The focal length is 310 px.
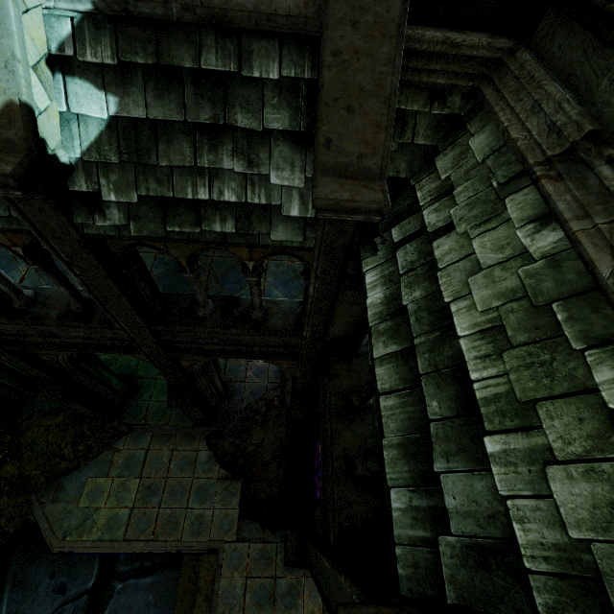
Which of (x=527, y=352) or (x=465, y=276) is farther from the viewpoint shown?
(x=465, y=276)

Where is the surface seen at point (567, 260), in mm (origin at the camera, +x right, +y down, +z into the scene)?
(1757, -314, 2070)

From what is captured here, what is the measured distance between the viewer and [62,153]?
3156 mm

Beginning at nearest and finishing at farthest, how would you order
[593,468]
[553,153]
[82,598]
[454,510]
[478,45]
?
[593,468] < [454,510] < [553,153] < [478,45] < [82,598]

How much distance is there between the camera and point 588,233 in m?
2.04

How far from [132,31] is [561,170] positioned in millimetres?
4071

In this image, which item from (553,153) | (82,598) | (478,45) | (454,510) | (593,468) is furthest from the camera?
(82,598)

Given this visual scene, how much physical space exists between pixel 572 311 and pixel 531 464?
97 centimetres

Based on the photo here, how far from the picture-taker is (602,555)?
1.48 meters

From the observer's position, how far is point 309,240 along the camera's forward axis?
3.67 metres

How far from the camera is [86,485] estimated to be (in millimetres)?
9398

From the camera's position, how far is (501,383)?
6.78ft

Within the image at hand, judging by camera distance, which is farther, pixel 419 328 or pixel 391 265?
pixel 391 265

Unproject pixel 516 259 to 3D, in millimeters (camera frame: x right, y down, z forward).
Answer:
(1580, -358, 2314)

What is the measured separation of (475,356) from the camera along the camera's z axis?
225cm

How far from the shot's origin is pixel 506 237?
96.0 inches

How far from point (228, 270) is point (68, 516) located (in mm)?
8779

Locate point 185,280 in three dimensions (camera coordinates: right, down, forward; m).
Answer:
(-2.88, -0.63, 7.27)

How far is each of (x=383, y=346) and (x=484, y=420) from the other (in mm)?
1020

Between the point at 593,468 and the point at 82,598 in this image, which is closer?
the point at 593,468

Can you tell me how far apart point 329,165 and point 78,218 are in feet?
9.54

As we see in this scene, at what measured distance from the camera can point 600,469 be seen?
159 centimetres

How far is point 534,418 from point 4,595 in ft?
44.1
